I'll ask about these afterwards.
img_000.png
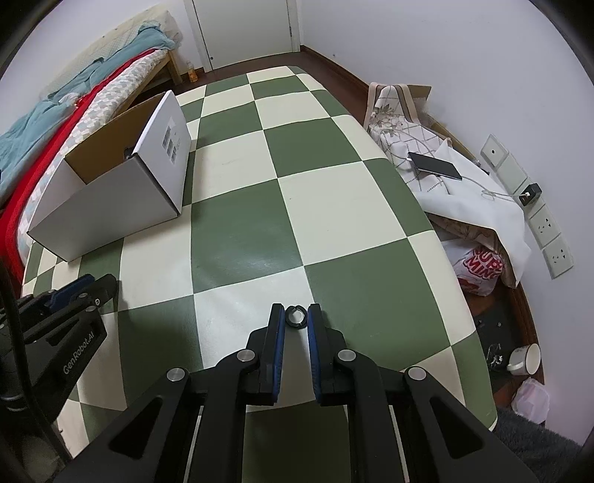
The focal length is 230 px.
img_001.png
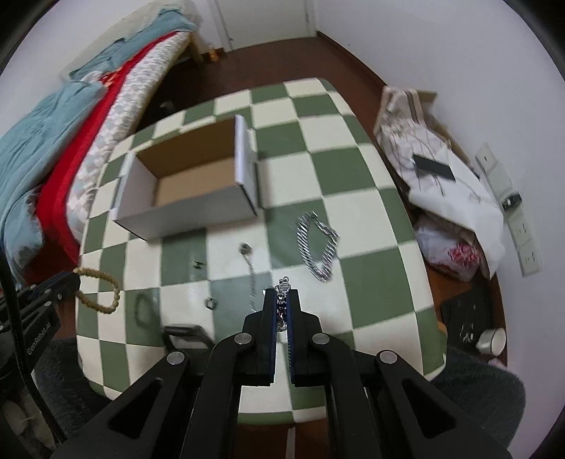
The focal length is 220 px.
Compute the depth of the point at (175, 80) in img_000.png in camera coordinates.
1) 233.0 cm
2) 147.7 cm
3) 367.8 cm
2
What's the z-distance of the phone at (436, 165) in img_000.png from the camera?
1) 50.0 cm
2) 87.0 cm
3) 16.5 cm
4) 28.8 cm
1
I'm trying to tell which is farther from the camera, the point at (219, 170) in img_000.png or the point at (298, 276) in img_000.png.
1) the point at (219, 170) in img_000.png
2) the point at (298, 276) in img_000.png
1
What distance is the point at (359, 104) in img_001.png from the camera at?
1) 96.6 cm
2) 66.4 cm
1
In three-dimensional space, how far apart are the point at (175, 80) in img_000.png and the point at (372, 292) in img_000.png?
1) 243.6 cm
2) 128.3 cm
1
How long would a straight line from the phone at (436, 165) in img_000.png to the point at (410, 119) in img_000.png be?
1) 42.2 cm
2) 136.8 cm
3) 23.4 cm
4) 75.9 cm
3
